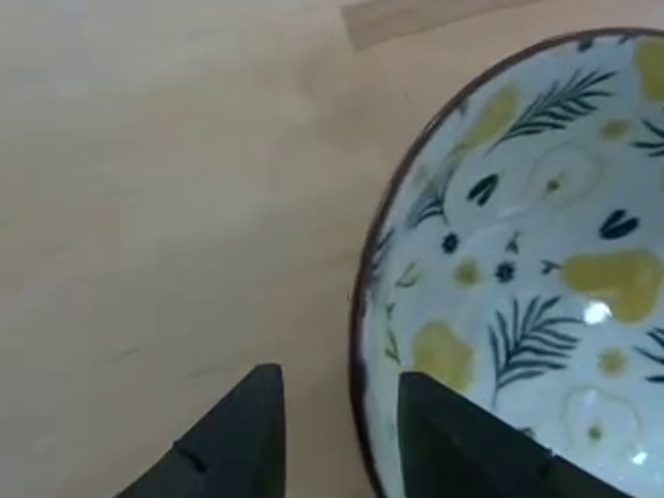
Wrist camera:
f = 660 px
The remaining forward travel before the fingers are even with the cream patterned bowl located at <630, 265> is 60 millimeters.
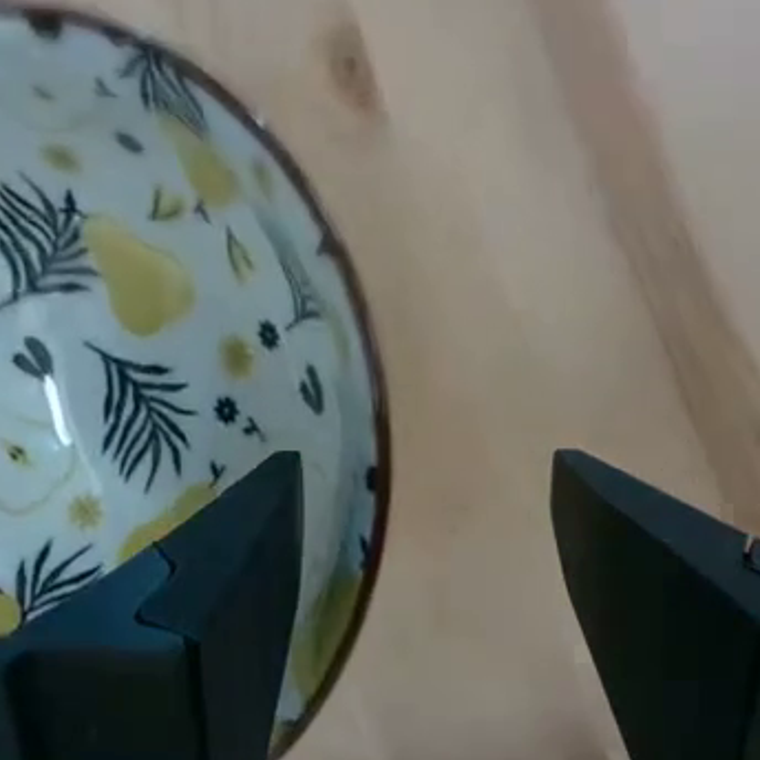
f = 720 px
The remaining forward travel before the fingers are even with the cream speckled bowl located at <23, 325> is 41 millimeters.
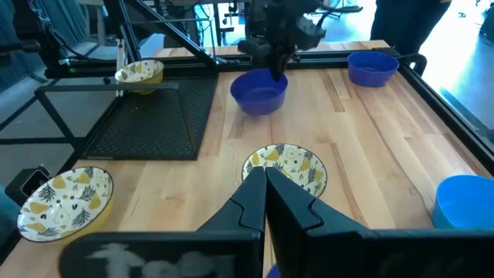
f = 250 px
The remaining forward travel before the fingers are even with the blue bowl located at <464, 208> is 203 millimeters.
